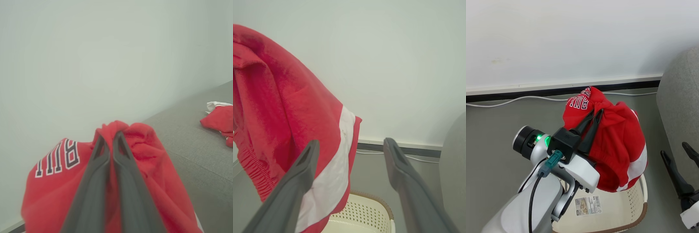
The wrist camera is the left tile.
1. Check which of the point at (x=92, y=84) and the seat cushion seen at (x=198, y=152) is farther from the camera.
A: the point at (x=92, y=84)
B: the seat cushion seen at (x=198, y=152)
A
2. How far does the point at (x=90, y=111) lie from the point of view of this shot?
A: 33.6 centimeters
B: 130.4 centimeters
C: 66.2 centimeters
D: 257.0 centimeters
C
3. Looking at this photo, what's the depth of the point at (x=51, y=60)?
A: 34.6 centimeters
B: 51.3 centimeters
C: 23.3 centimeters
B
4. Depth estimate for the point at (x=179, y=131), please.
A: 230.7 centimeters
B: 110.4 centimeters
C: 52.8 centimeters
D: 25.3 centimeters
C
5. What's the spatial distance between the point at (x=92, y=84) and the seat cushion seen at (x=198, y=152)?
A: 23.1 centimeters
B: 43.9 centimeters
B
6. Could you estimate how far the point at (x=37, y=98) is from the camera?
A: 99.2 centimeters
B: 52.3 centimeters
B
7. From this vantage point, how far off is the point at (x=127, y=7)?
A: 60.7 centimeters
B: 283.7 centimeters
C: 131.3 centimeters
A
